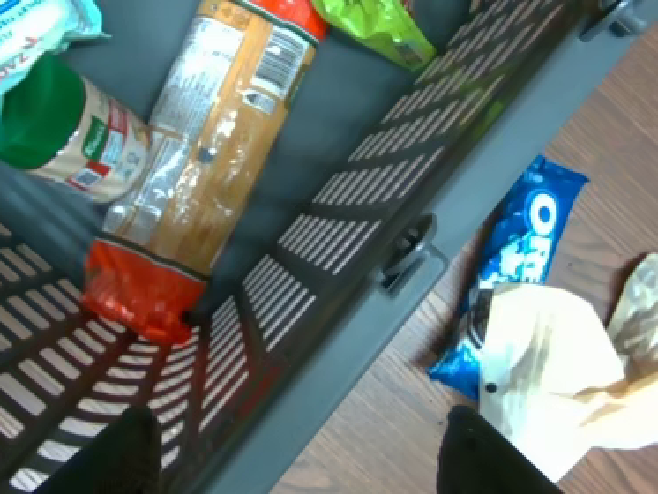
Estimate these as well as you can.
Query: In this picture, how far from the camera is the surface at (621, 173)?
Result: 47.4 centimeters
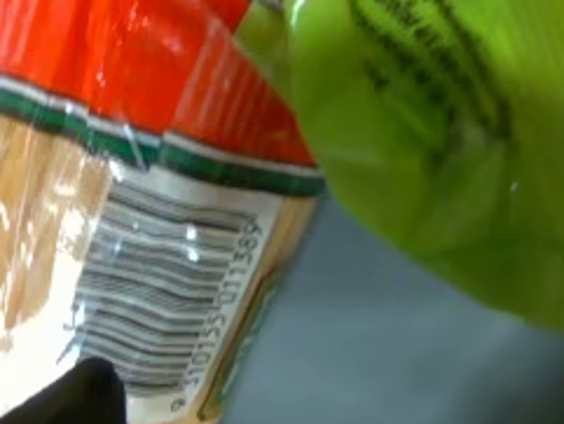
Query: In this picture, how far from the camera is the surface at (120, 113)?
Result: 11.3 centimeters
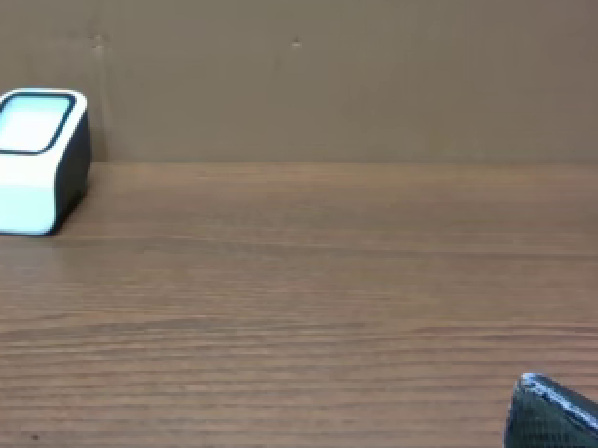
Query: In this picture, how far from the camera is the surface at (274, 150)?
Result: 63.2 centimeters
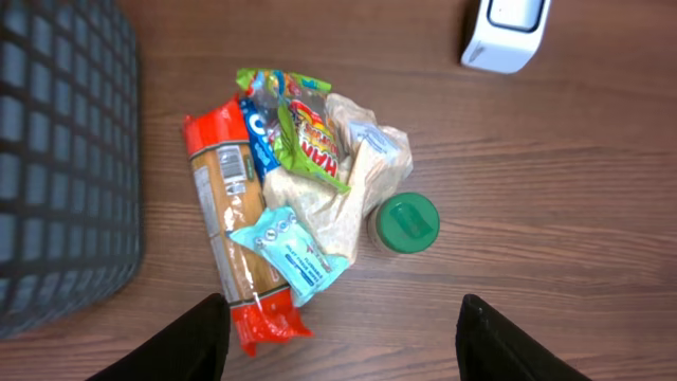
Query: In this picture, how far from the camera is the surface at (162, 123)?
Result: 45.0 centimeters
